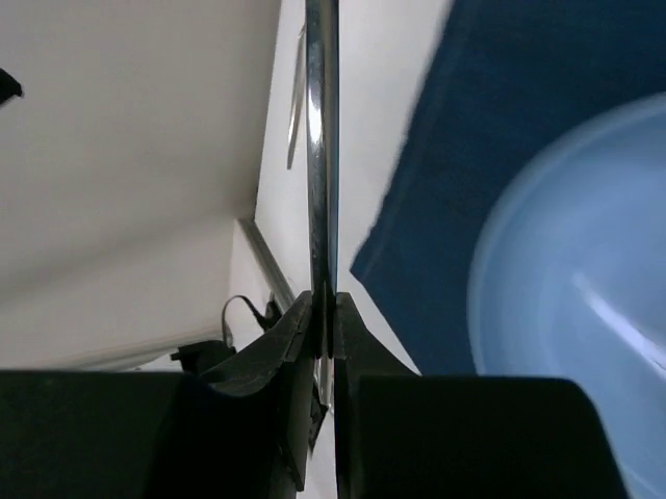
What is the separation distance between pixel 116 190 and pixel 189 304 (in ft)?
0.959

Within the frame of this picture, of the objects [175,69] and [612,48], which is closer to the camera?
[612,48]

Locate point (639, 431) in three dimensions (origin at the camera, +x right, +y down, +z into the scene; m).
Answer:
(0.134, 0.084, 0.183)

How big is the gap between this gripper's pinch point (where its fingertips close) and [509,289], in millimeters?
124

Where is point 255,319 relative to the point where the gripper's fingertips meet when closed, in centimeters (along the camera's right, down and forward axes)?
(-14.0, 10.4, 53.9)

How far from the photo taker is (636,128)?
159 millimetres

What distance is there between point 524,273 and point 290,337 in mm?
165

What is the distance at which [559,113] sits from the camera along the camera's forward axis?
8.01 inches

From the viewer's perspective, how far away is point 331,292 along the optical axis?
0.430ft

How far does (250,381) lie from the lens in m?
0.070

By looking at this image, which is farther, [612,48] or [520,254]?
[520,254]

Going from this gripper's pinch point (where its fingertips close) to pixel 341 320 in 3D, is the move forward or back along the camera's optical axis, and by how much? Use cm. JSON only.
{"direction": "back", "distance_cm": 4.0}

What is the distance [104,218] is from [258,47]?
0.350 meters

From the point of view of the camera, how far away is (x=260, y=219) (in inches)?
25.08

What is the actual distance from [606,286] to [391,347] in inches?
7.89

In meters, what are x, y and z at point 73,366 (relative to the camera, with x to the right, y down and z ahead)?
(-0.526, 0.235, 0.790)

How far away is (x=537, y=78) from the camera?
21.2 centimetres

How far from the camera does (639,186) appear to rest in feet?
0.564

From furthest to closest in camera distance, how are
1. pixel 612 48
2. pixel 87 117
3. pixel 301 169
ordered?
pixel 87 117 → pixel 301 169 → pixel 612 48

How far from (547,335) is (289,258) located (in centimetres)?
38.0

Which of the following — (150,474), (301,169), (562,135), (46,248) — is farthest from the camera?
(46,248)

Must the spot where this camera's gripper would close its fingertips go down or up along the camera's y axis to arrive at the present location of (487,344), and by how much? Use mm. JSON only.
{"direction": "down", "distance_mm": 37}

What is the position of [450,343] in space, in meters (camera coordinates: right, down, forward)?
(0.075, 0.068, 0.285)

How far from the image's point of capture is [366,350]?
8.9 centimetres

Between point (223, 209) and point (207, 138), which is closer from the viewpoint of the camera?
point (207, 138)

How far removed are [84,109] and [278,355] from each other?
0.580 m

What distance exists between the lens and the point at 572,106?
19.8 cm
